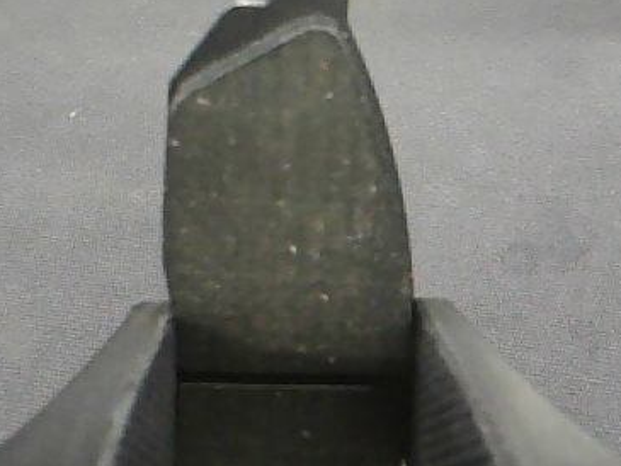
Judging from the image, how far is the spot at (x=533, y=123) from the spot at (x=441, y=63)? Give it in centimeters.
Around 8.9 centimeters

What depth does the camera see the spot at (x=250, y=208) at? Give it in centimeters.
Around 11.8 centimeters

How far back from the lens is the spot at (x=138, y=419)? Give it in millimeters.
Around 96 millimeters

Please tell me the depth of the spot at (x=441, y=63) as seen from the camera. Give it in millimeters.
Around 585 millimeters

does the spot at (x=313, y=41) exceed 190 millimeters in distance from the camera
No

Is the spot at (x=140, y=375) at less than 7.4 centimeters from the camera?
No

